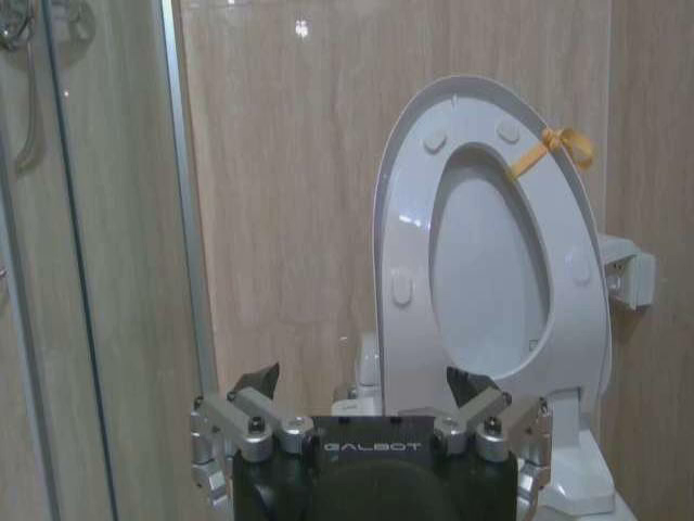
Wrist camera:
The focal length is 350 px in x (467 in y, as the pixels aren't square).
Looking at this photo, what's the depth of point (431, 231) in centimetres?
59.6 cm

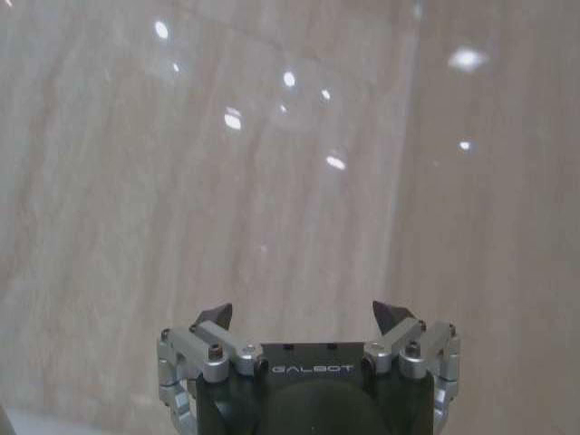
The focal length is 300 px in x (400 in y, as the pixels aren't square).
Looking at this photo, what's the depth of point (302, 289) in centimetres?
57.5 cm

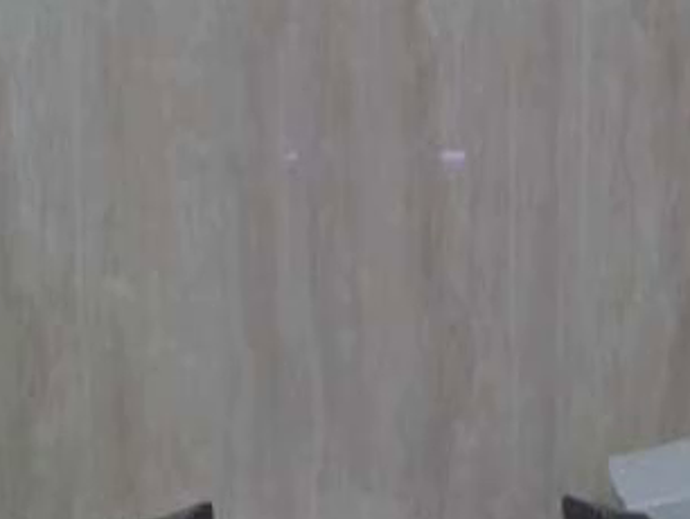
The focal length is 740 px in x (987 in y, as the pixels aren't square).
Looking at this photo, what's the depth of point (427, 134) in centimetres?
65.2 cm

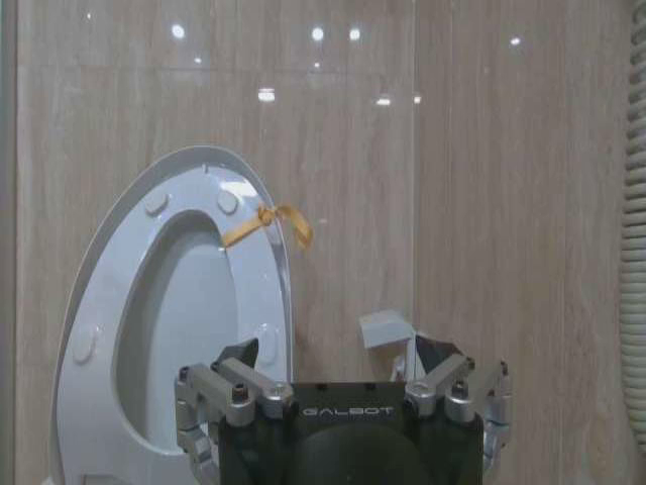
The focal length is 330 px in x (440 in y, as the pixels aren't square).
Looking at this photo, what's the depth of point (98, 341) in centimetres?
53.2 cm

